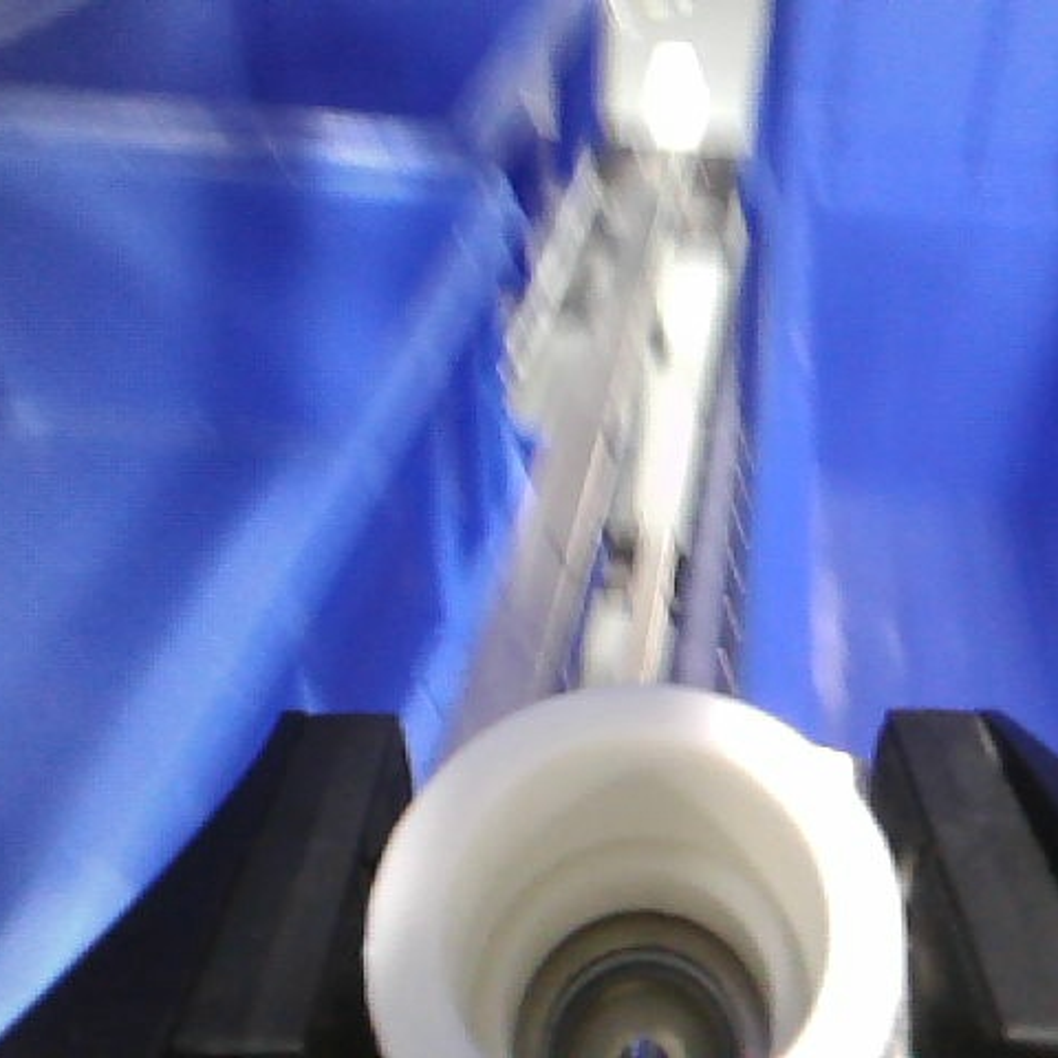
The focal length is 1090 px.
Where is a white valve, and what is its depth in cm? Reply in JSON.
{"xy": [635, 871], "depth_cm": 10.6}
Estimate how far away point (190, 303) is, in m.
0.57
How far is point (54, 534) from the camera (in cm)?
53.7
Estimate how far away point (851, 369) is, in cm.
53.4
